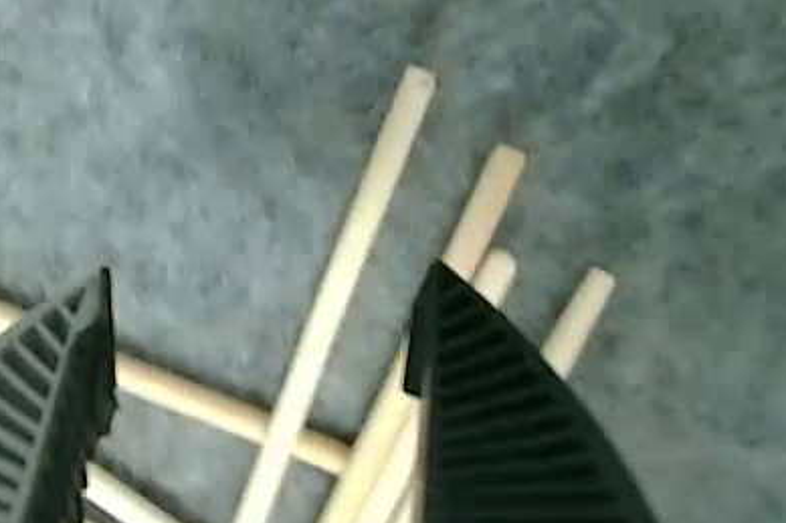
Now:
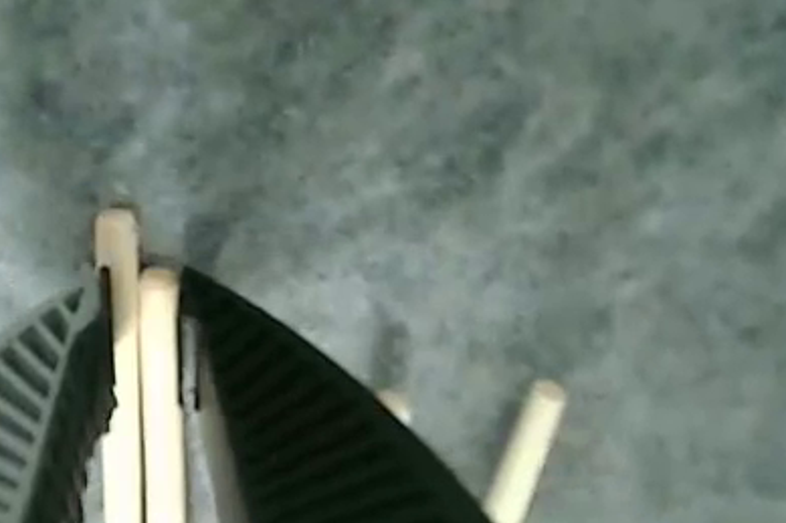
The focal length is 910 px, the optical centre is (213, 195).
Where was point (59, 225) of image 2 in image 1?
[264, 58]
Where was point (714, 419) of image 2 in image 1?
[713, 347]
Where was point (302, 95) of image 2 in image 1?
[464, 0]
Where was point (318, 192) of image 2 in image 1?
[456, 78]
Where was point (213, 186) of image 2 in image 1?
[382, 55]
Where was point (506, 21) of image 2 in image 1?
out of view
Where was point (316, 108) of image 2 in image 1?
[471, 12]
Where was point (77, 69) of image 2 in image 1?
out of view
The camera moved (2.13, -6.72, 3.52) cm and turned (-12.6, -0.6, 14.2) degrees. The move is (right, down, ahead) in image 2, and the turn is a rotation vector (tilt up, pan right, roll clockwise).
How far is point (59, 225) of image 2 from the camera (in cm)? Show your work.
In image 1: (264, 58)
Lens distortion: small
Without the rotation = (264, 58) rotated by (12.6, 0.6, -14.2) degrees = (214, -166)
Disparity in y = -166 - 225 = -391 px
Pixels from centre = -166 - 195 = -361 px
Depth = (focal length × move down - pixels from centre × move ahead) / disparity = (910 × (-6.72) - (-361) × 3.52) / (-391) = (-6115.2 - (-1270.72)) / (-391) = -4844.48 / (-391) = 12.4 cm
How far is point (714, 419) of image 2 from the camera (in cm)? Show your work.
In image 1: (713, 347)
Lens distortion: small
Without the rotation = (713, 347) rotated by (12.6, 0.6, -14.2) degrees = (724, 18)
Disparity in y = 18 - 419 = -401 px
Pixels from centre = 18 - 195 = -177 px
Depth = (focal length × move down - pixels from centre × move ahead) / disparity = (910 × (-6.72) - (-177) × 3.52) / (-401) = (-6115.2 - (-623.04)) / (-401) = -5492.16 / (-401) = 13.7 cm
